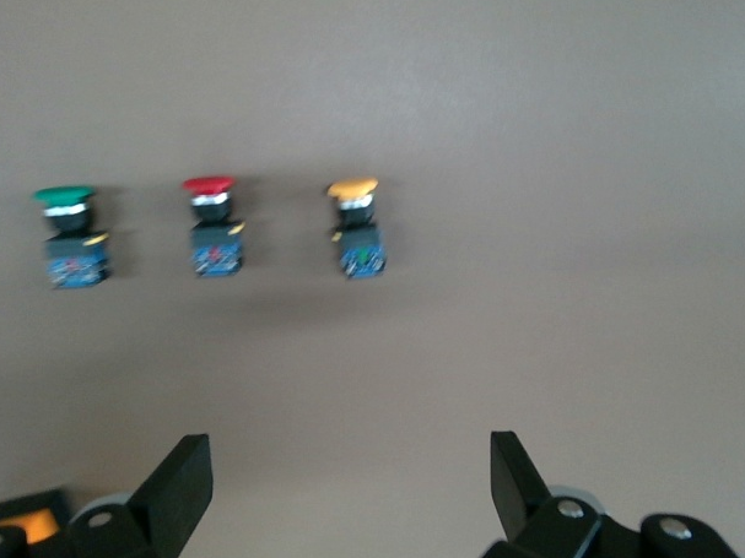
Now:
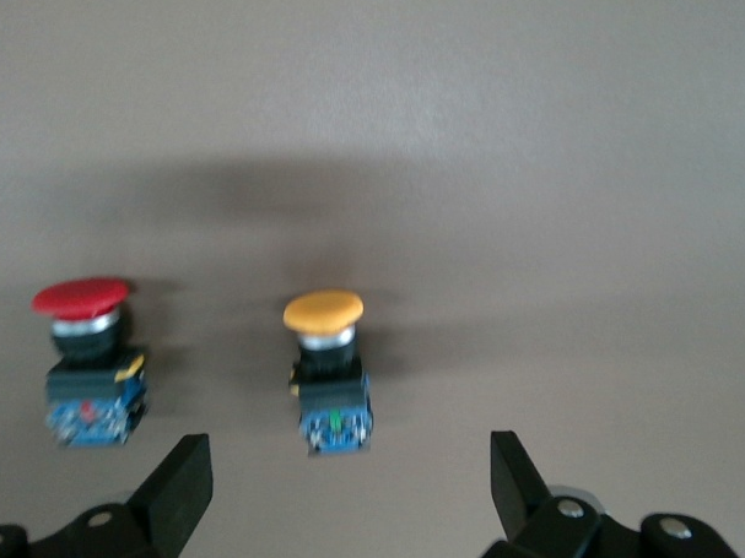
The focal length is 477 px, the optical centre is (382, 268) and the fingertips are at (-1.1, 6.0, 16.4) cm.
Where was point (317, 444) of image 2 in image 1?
[350, 272]
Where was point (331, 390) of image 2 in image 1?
[359, 235]
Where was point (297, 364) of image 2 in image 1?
[336, 224]
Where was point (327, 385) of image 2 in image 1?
[356, 232]
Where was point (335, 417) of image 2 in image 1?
[362, 254]
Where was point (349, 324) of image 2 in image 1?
[368, 192]
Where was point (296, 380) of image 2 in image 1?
[337, 232]
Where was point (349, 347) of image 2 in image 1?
[369, 208]
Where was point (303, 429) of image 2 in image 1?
[342, 263]
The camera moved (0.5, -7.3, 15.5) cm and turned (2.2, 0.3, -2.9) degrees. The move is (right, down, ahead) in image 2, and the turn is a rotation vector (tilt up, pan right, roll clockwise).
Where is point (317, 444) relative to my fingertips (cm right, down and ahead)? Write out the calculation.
Same point in image 1: (350, 272)
Lens distortion: small
Without the rotation = (350, 272) rotated by (-2.2, -0.3, 2.9) degrees = (347, 289)
Shift in y = 289 - 444 = -155 px
Pixels from centre = 289 - 268 = 21 px
Depth = (focal length * move down - pixels from centre * move ahead) / shift = (477 * (-7.3) - 21 * 15.5) / (-155) = (-3482.1 - 325.5) / (-155) = -3807.6 / (-155) = 24.6 cm
Right of the camera = (x - centre x) * depth / focal length = (317 - 382) * 24.6 / 477 = -3.4 cm
Down from the camera = (y - centre y) * depth / focal length = (444 - 268) * 24.6 / 477 = 9.1 cm
Offset = (right, down, depth) - fingertips = (-3.4, 9.1, 24.6) - (-1.1, 6.0, 16.4) = (-2.3, 3.1, 8.2) cm
If I closed now, would that point be between the fingertips? no
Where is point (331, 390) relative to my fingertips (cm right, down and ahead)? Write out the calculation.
Same point in image 1: (359, 235)
Lens distortion: small
Without the rotation = (359, 235) rotated by (-2.2, -0.3, 2.9) degrees = (358, 252)
Shift in y = 252 - 390 = -138 px
Pixels from centre = 252 - 268 = -16 px
Depth = (focal length * move down - pixels from centre * move ahead) / shift = (477 * (-7.3) - (-16) * 15.5) / (-138) = (-3482.1 - (-248)) / (-138) = -3234.1 / (-138) = 23.4 cm
Right of the camera = (x - centre x) * depth / focal length = (331 - 382) * 23.4 / 477 = -2.5 cm
Down from the camera = (y - centre y) * depth / focal length = (390 - 268) * 23.4 / 477 = 6.0 cm
Offset = (right, down, depth) - fingertips = (-2.5, 6.0, 23.4) - (-1.1, 6.0, 16.4) = (-1.4, 0.0, 7.0) cm
If I closed now, would that point be between the fingertips? no
